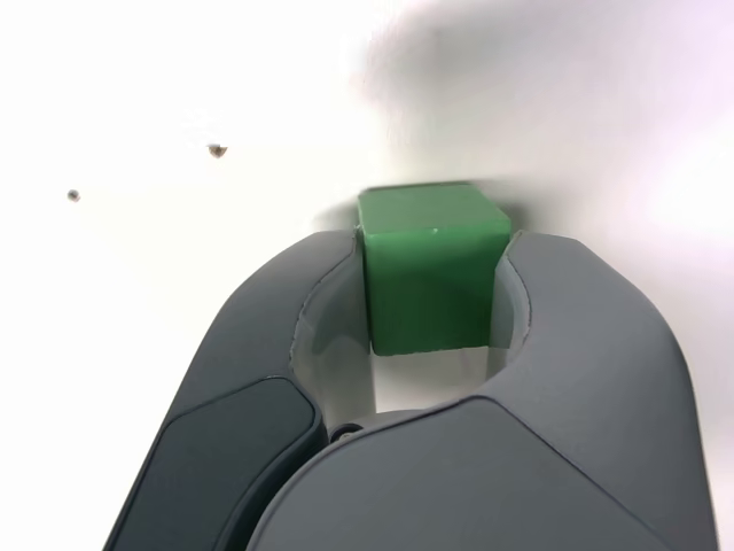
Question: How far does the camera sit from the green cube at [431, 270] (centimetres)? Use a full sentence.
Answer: The distance between the lens and the green cube at [431, 270] is 11.5 cm.

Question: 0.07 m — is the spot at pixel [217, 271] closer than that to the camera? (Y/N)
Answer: N

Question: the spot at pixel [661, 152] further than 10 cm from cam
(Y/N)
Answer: Y

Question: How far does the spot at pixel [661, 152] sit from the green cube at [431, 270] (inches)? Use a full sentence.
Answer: The green cube at [431, 270] and the spot at pixel [661, 152] sit about 4.1 in from each other.

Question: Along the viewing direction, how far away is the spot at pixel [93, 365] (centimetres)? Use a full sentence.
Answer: The spot at pixel [93, 365] has a depth from the camera of 19.5 cm.

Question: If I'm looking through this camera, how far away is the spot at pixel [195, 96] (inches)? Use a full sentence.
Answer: The camera is separated from the spot at pixel [195, 96] by 5.9 in.

